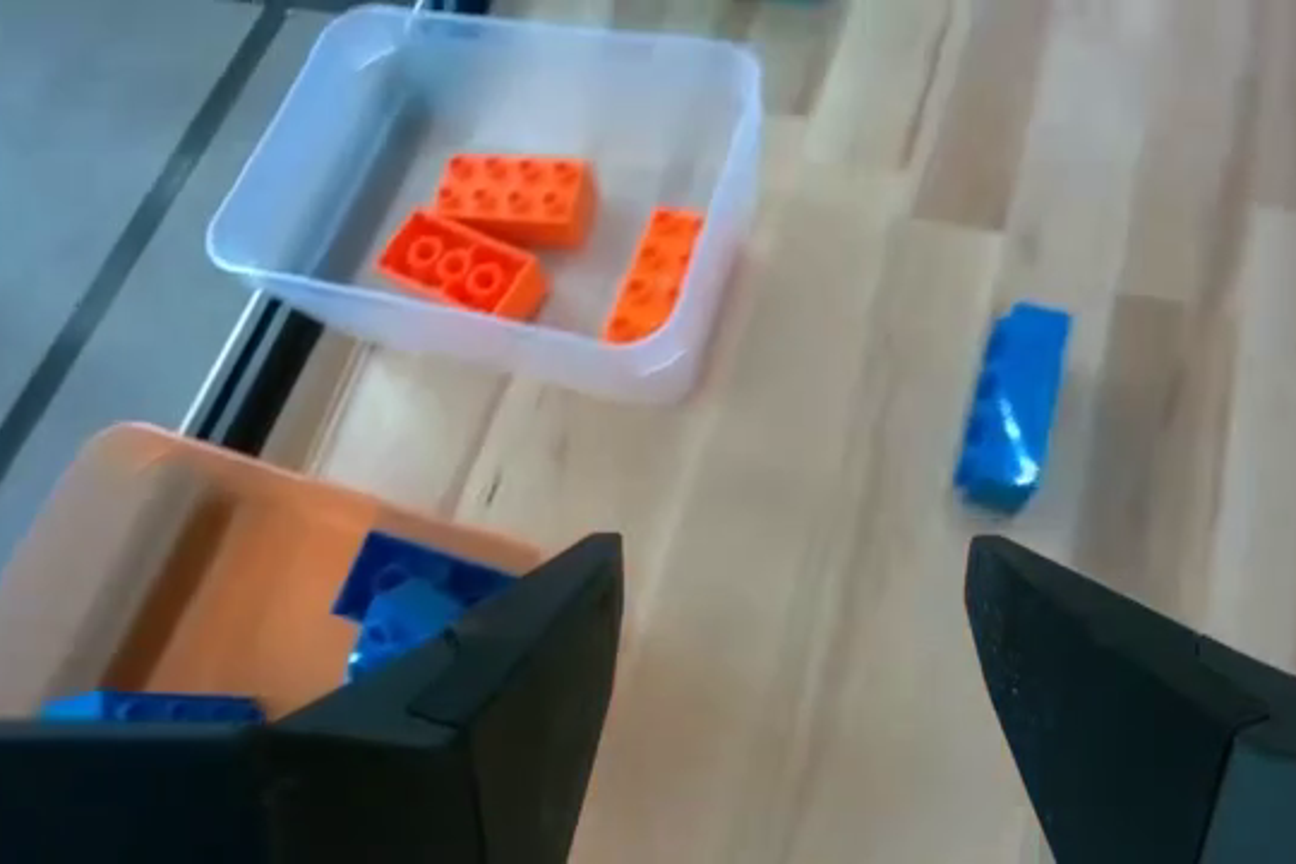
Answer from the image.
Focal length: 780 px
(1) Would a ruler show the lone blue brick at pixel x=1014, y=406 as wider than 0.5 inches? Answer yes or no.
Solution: yes
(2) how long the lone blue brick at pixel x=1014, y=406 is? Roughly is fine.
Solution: 7 centimetres
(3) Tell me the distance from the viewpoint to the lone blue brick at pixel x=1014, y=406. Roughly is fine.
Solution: 25 centimetres
